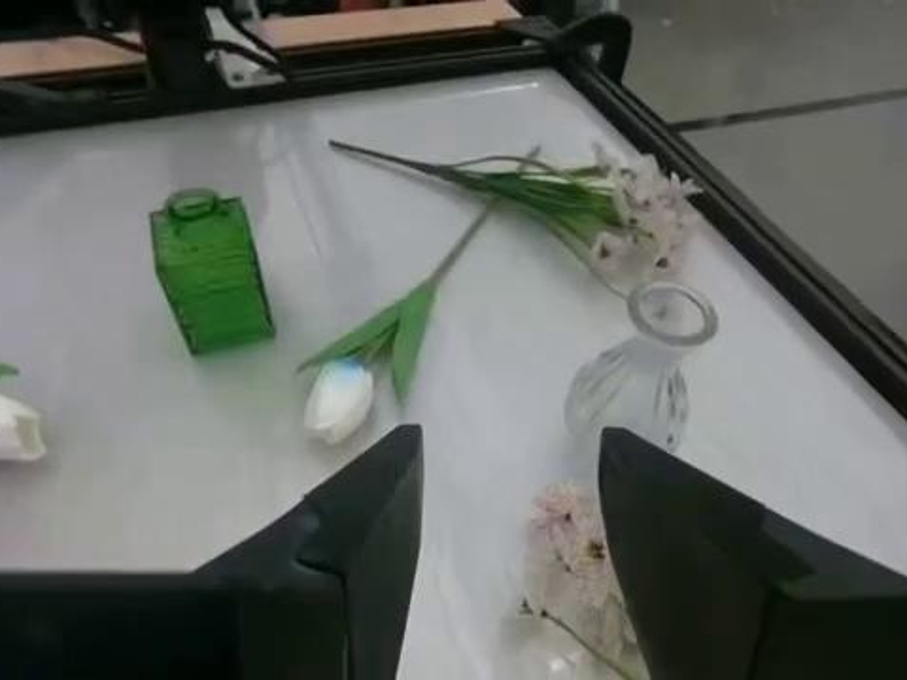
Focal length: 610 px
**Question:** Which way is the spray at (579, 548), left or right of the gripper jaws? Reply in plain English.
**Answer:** In the photo, the spray at (579, 548) is found to the right of the gripper.

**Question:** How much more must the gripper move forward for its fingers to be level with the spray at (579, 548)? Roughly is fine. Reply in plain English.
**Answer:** In the pointing direction, the distance still to close between the jaws and the spray at (579, 548) is 0.13 meters.

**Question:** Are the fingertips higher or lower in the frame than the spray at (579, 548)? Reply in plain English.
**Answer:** The fingertips are higher in the frame.

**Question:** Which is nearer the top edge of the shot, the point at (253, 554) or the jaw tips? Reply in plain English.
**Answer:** The jaw tips are closer to the top edge than the point at (253, 554).

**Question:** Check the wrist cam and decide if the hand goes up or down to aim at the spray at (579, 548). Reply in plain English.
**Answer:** Seen from the hand camera, aiming at the spray at (579, 548) calls for a shift down.

